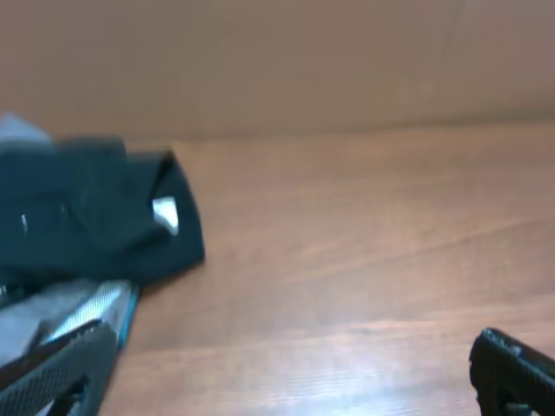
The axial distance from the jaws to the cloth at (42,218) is 24cm.
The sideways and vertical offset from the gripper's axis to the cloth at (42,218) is 24cm to the left and 9cm down.
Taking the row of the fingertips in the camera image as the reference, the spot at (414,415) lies below it.
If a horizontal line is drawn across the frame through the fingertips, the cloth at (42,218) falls above it.
